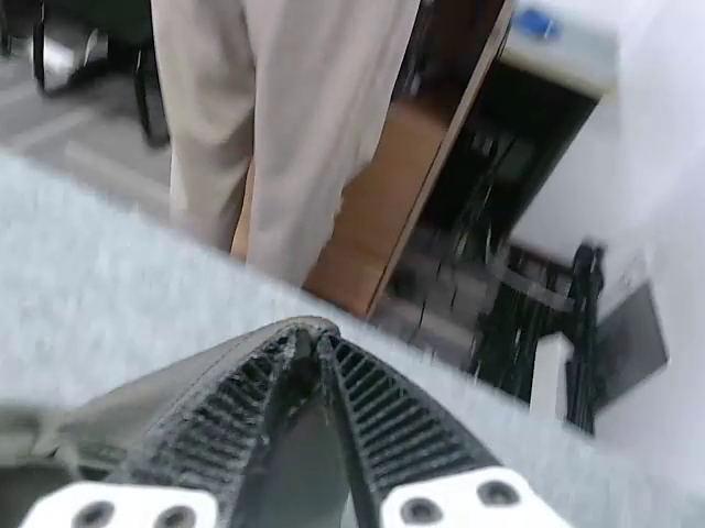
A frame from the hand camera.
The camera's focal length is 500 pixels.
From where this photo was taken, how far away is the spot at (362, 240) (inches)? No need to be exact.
approx. 45 in
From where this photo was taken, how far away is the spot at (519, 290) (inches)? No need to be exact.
approx. 58 in
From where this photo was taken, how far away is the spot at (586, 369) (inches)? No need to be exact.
approx. 45 in
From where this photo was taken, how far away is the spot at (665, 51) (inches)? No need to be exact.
approx. 47 in
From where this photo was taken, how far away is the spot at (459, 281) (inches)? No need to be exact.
approx. 58 in
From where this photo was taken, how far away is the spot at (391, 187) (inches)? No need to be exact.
approx. 41 in
